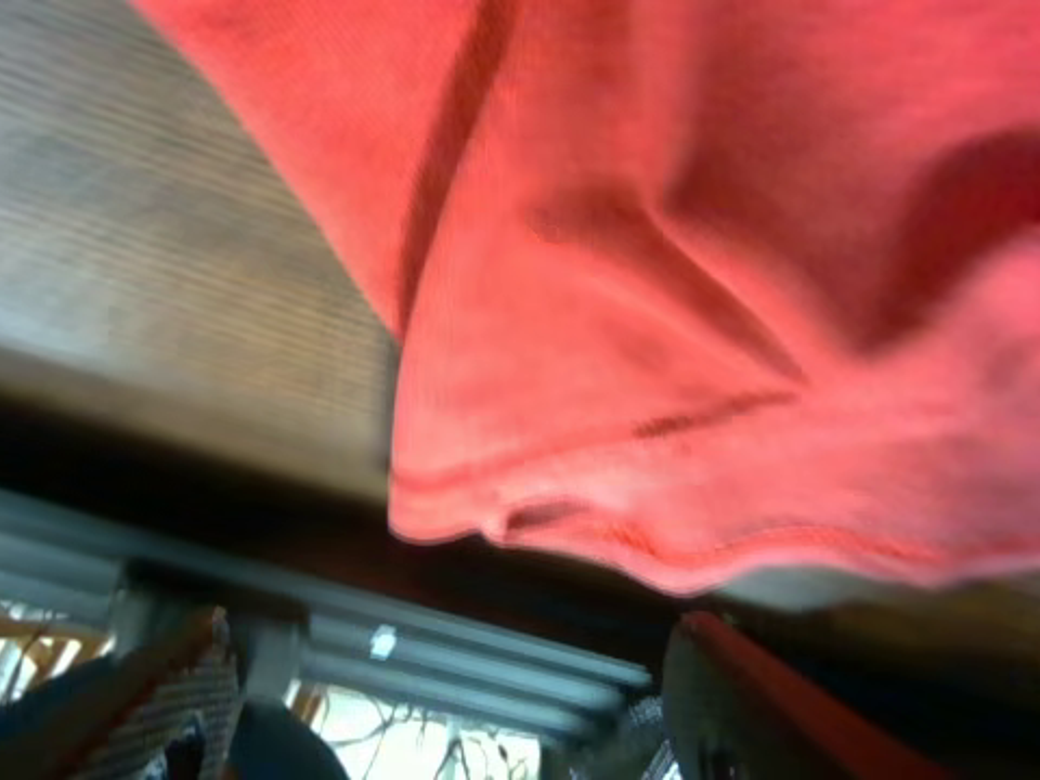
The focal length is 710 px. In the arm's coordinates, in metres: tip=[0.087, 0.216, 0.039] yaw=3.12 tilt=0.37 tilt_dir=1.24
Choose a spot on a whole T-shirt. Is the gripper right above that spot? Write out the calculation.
Whole T-shirt: at (737, 235)
Going straight down, the gripper lands at: (481, 396)
Offset right in the image ≈ 0.035 m
Offset up in the image ≈ 0.036 m
Image right, in the arm's axes = (cos(yaw), sin(yaw)) = (cos(3.12), sin(3.12)) = (-1.000, 0.022)
Image up, in the arm's axes = (-sin(yaw), cos(yaw)) = (-0.022, -1.000)
Move = offset right · image right + offset up · image up = 0.035 · (-1.000, 0.022) + 0.036 · (-0.022, -1.000) = (-0.036, -0.035) m
Goal = tip + move = (0.087, 0.216) + (-0.036, -0.035) = (0.051, 0.181) m
Distance to move = √((-0.036)² + (-0.035)²) = 0.050 m
Lined up (within 0.02 m)? 0.050 ≥ 0.02, so no
